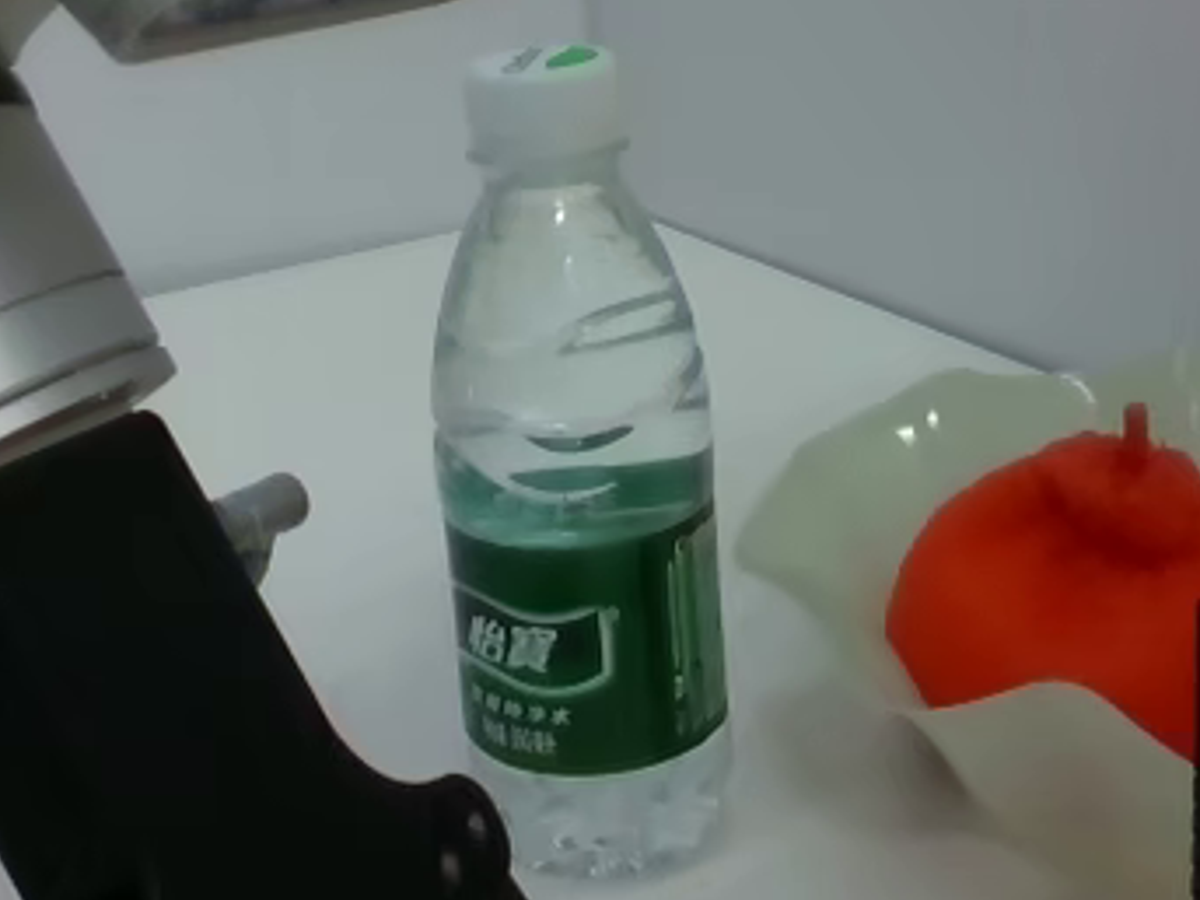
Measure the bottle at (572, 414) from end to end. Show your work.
True size ≈ 17.9 cm
Opposite edges: (550, 51), (600, 873)
Size in pixels = √((600 - 550)² + (873 - 51)²) = 824 px
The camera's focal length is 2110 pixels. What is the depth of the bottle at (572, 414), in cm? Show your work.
Distance from the camera = focal length × true size / size in pixels = 2110 × 17.9 / 824 = 45.8 cm
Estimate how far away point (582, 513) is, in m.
0.436
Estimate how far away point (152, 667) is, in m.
0.272
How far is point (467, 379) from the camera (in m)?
0.436
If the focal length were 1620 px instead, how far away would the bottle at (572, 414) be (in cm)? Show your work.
Distance from the camera = focal length × true size / size in pixels = 1620 × 17.9 / 824 = 35.2 cm
